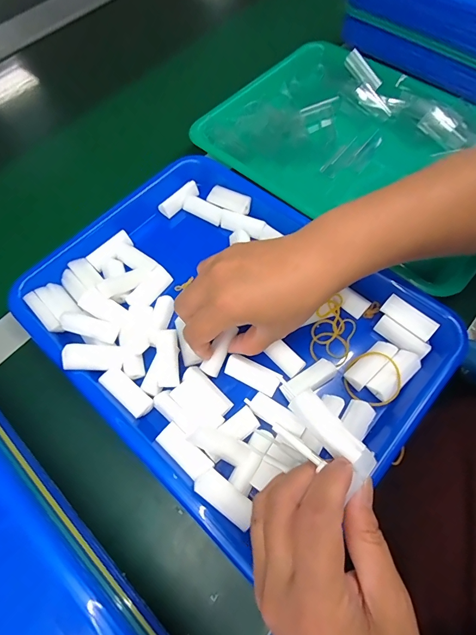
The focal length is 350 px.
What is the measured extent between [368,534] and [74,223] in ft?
4.272

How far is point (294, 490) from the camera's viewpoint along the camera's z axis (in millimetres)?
181

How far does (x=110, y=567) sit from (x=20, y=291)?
22.9cm

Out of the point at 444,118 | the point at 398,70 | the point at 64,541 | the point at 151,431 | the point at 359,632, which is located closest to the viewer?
the point at 359,632

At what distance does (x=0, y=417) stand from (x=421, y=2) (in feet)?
1.849

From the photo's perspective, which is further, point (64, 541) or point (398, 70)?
point (398, 70)

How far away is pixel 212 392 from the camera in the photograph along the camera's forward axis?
0.922 feet

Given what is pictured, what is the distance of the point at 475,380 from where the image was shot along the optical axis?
354mm

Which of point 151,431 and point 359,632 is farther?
point 151,431

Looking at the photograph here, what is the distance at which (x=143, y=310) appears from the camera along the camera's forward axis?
0.316m

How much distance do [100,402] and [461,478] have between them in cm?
26.9

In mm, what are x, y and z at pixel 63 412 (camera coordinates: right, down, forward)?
(-150, 82, 305)

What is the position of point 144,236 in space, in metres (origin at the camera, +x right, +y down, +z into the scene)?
(-0.101, -0.086, 0.379)

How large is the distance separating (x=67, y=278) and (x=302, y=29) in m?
1.791

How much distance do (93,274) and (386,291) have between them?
0.884 feet

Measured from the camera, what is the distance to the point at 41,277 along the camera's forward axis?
0.325 m

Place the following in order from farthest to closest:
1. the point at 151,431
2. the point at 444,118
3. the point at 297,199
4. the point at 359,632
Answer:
the point at 444,118 > the point at 297,199 > the point at 151,431 > the point at 359,632

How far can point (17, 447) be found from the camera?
0.247m

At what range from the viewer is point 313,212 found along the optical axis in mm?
348

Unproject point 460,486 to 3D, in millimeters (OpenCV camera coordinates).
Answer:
(157, 119, 248)

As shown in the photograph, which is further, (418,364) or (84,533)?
(418,364)

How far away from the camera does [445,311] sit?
290 millimetres

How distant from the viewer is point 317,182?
0.387 meters
